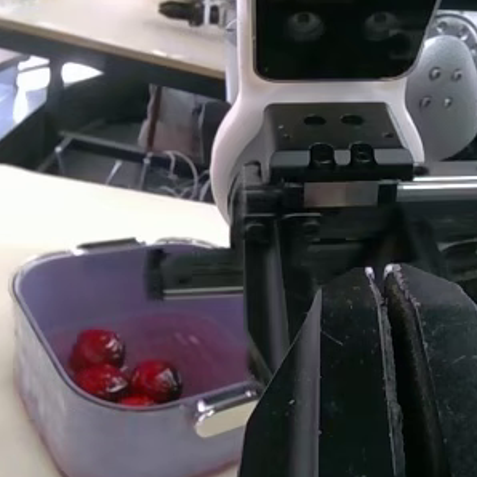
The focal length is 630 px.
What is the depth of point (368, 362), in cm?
6.8
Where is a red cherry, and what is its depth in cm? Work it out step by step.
Location: (154, 376)
Endpoints: (132, 381), (181, 381)
Size in the image = 181 − 132 = 49 px
Actual size ≈ 2.8 cm
Depth = focal length × actual size ÷ size in the image = 630 × 2.8 ÷ 49 = 36.0 cm
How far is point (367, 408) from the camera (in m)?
0.062
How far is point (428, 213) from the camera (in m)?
0.170
